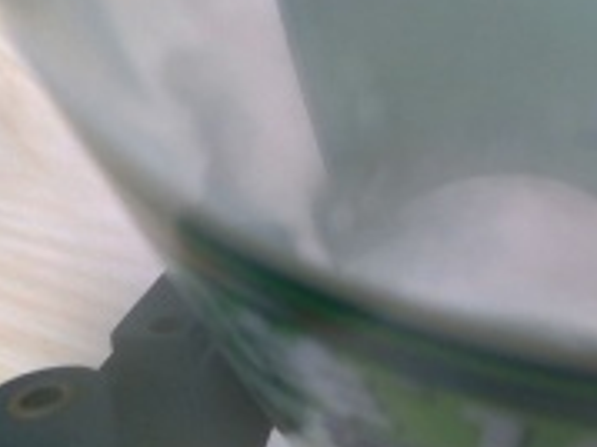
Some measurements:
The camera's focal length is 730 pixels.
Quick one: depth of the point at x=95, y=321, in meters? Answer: about 0.160m
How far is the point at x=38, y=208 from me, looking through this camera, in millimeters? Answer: about 179mm
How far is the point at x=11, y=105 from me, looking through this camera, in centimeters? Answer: about 19.9cm
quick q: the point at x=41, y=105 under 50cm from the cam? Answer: yep
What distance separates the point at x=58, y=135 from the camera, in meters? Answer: about 0.191m
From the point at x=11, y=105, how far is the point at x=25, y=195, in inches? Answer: about 1.2in
